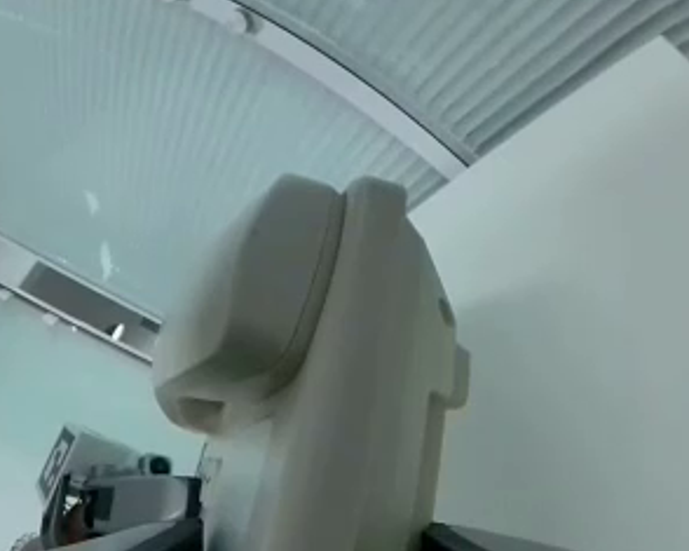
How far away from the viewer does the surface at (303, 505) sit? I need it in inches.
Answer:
2.5 inches
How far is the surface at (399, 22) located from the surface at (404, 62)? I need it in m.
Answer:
0.047 meters
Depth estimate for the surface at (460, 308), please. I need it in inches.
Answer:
12.5 inches
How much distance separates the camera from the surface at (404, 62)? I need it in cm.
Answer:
40.7 centimeters
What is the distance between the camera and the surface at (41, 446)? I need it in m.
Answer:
1.277 meters
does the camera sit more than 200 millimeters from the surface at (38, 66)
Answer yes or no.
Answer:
yes
